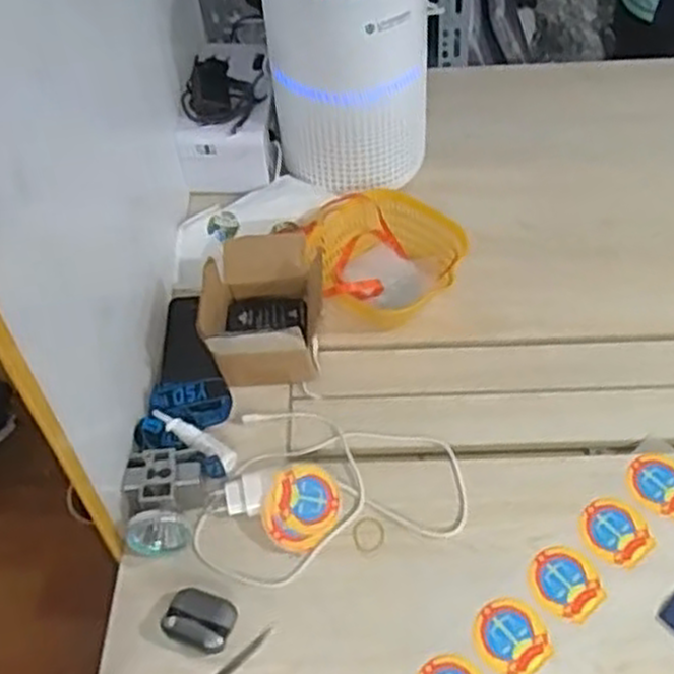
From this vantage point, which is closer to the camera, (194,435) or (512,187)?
(194,435)

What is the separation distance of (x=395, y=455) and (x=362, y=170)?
0.399m

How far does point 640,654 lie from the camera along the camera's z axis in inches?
28.78

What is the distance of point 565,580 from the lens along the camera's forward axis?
0.767m

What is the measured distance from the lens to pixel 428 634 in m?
0.744

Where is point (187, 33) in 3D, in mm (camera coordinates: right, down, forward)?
(-219, -446, 1157)

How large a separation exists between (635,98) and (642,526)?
0.688 meters

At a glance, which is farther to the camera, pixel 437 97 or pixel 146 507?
pixel 437 97

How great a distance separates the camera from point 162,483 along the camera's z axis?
2.592 feet

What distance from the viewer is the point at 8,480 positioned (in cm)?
178.1

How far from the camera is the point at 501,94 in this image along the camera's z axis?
3.926ft

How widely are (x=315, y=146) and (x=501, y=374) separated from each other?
37.2 centimetres

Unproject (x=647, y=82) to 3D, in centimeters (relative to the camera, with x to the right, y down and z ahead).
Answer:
(48.7, -39.8, 122.2)

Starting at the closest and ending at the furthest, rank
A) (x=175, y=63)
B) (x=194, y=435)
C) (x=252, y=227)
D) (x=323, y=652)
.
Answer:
1. (x=323, y=652)
2. (x=194, y=435)
3. (x=252, y=227)
4. (x=175, y=63)

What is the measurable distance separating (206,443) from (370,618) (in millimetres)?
235

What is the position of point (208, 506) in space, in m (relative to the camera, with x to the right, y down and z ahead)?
(-0.125, 0.164, 0.821)

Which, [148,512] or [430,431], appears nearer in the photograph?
[148,512]

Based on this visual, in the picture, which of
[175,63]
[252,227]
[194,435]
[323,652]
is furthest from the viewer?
[175,63]

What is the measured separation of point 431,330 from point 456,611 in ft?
1.049

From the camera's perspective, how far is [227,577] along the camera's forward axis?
0.786m

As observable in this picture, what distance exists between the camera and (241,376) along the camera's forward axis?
2.881ft

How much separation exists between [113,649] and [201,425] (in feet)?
0.734

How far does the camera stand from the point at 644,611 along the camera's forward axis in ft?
2.455
